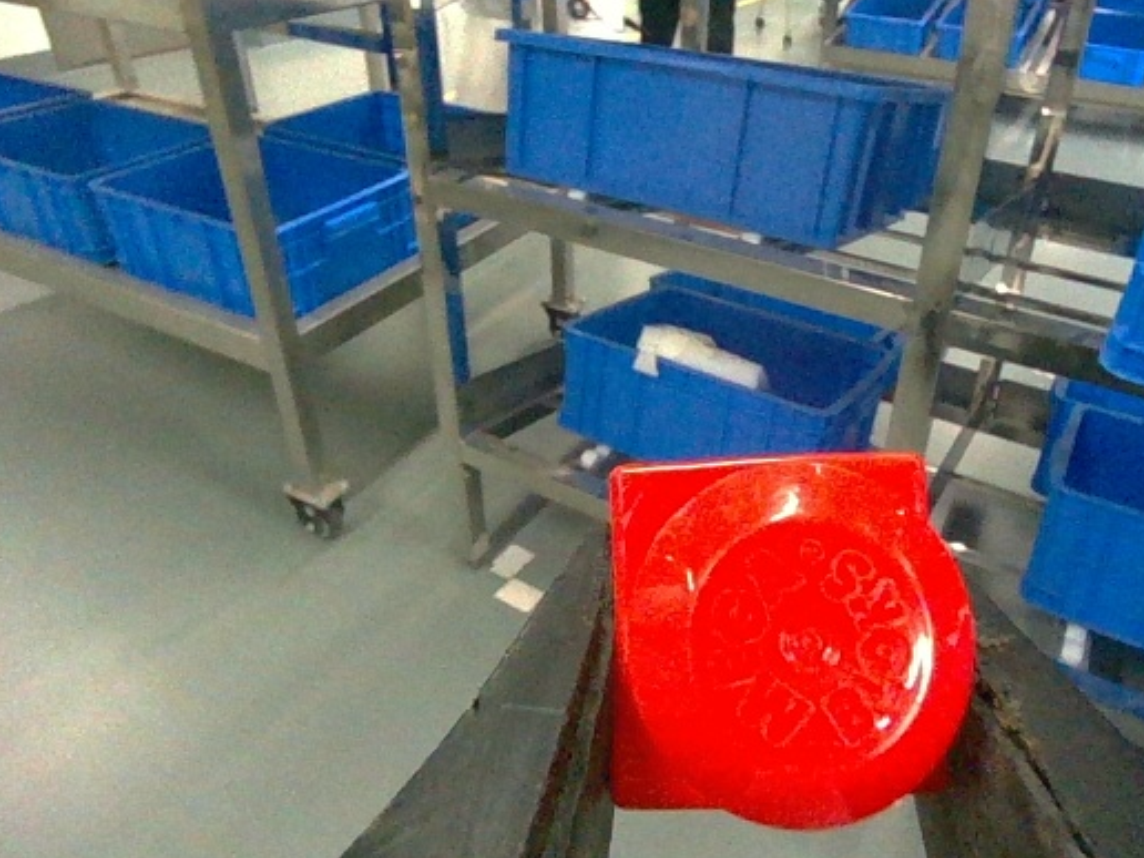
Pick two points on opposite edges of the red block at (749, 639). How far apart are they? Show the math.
True span: about 2.9 cm
Edges: (613, 639), (976, 639)
Span in pixels = 976 - 613 = 363 px
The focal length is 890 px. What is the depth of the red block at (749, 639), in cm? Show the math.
Depth = focal length * true span / span in pixels = 890 * 2.9 / 363 = 7.1 cm
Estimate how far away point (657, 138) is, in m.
1.008
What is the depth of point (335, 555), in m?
1.489
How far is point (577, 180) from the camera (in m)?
1.078
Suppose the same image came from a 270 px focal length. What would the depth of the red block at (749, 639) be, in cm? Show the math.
Depth = focal length * true span / span in pixels = 270 * 2.9 / 363 = 2.2 cm
